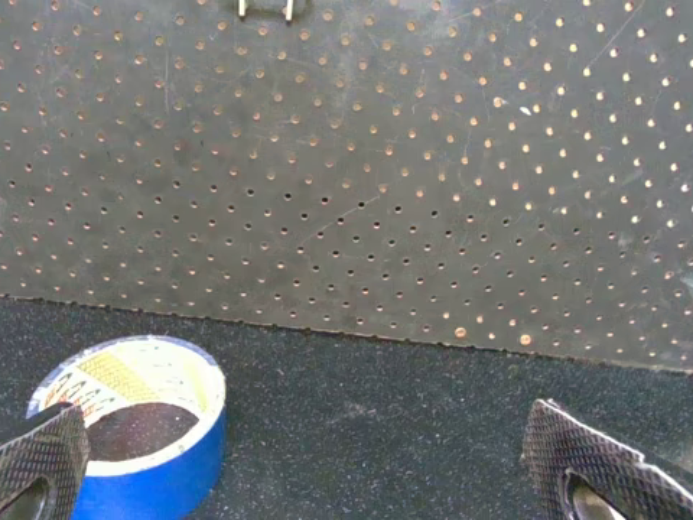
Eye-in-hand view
Question: Can you tell how far the pegboard near x=428, y=172 is from the camera in centimeters?
Answer: 33.4 cm

Question: Verify: the blue tape roll near x=132, y=419 has smaller depth from the camera than pixel x=391, y=218. True or false?
Answer: True

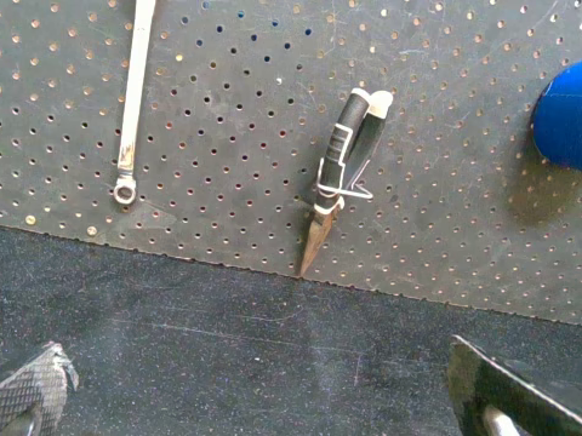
Question: Can you tell how far pixel x=429, y=252 is from the camera in centimeters?
Answer: 39.2 cm

Question: Verify: pixel x=540, y=393 has smaller depth from the camera than the wrench near x=131, y=97. True or false?
Answer: True

